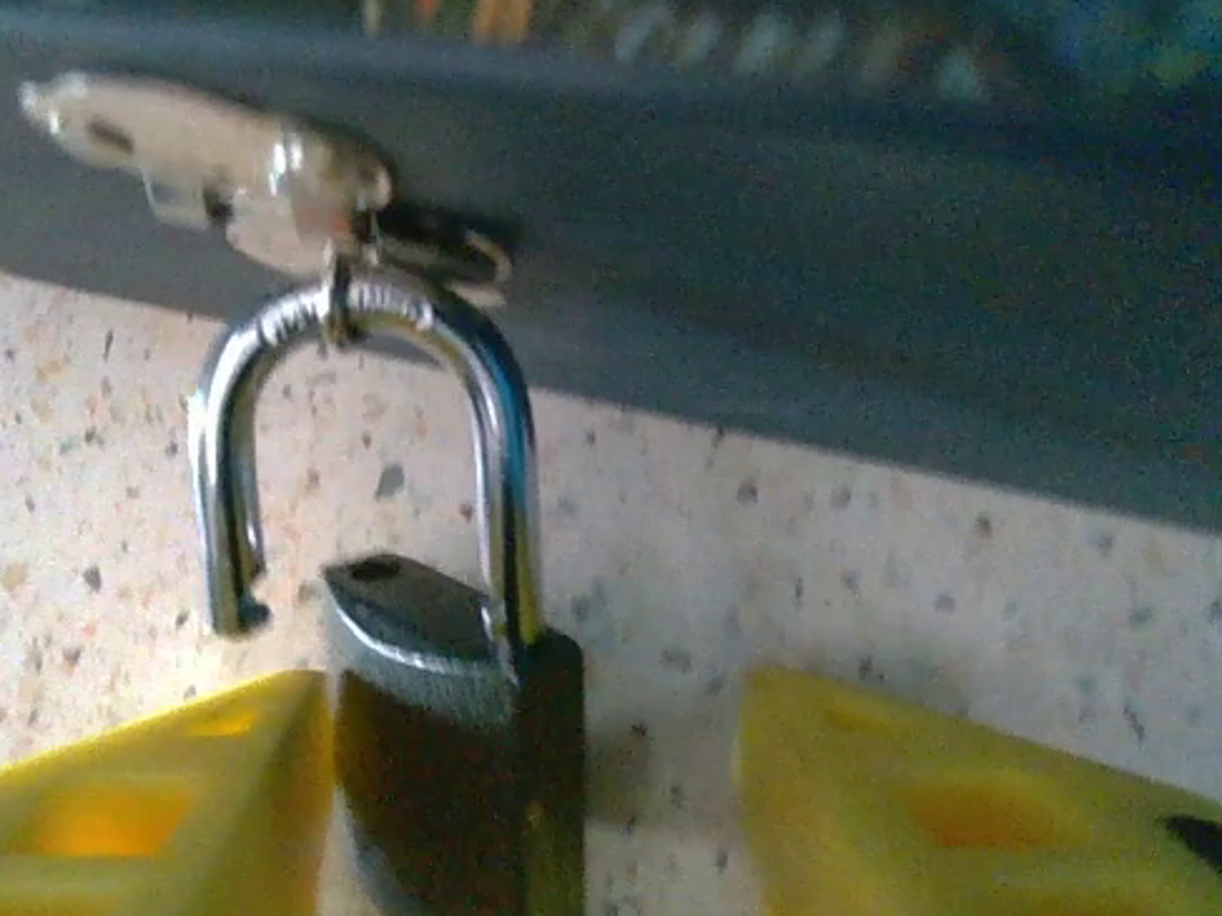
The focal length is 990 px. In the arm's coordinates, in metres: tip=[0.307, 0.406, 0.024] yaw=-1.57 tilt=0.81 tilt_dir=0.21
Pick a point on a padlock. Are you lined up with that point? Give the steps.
Padlock: at (455, 769)
Going straight down, the gripper lands at: (535, 718)
Offset right in the image ≈ -0.004 m
Offset up in the image ≈ -0.003 m
Image right, in the arm's axes = (cos(yaw), sin(yaw)) = (cos(-1.57), sin(-1.57)) = (0.001, -1.000)
Image up, in the arm's axes = (-sin(yaw), cos(yaw)) = (1.000, 0.001)
Move = offset right · image right + offset up · image up = -0.004 · (0.001, -1.000) + (-0.003) · (1.000, 0.001) = (-0.003, 0.004) m
Target = tip + move = (0.307, 0.406) + (-0.003, 0.004) = (0.304, 0.410) m
Distance to move = √((-0.003)² + 0.004²) = 0.005 m
Lined up (within 0.02 m)? 0.005 < 0.02, so yes
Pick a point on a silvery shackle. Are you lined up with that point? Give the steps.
Silvery shackle: at (355, 422)
Going straight down, the gripper lands at: (535, 718)
Offset right in the image ≈ -0.024 m
Offset up in the image ≈ 0.033 m
Image right, in the arm's axes = (cos(yaw), sin(yaw)) = (cos(-1.57), sin(-1.57)) = (0.001, -1.000)
Image up, in the arm's axes = (-sin(yaw), cos(yaw)) = (1.000, 0.001)
Move = offset right · image right + offset up · image up = -0.024 · (0.001, -1.000) + 0.033 · (1.000, 0.001) = (0.033, 0.024) m
Target = tip + move = (0.307, 0.406) + (0.033, 0.024) = (0.340, 0.430) m
Distance to move = √(0.033² + 0.024²) = 0.041 m
Lined up (within 0.02 m)? 0.041 ≥ 0.02, so no
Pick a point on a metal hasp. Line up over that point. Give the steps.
Metal hasp: at (217, 166)
Going straight down, the gripper lands at: (535, 718)
Offset right in the image ≈ -0.012 m
Offset up in the image ≈ 0.036 m
Image right, in the arm's axes = (cos(yaw), sin(yaw)) = (cos(-1.57), sin(-1.57)) = (0.001, -1.000)
Image up, in the arm's axes = (-sin(yaw), cos(yaw)) = (1.000, 0.001)
Move = offset right · image right + offset up · image up = -0.012 · (0.001, -1.000) + 0.036 · (1.000, 0.001) = (0.036, 0.012) m
Target = tip + move = (0.307, 0.406) + (0.036, 0.012) = (0.343, 0.418) m
Distance to move = √(0.036² + 0.012²) = 0.038 m
Already lined up (within 0.02 m)? 0.038 ≥ 0.02, so no
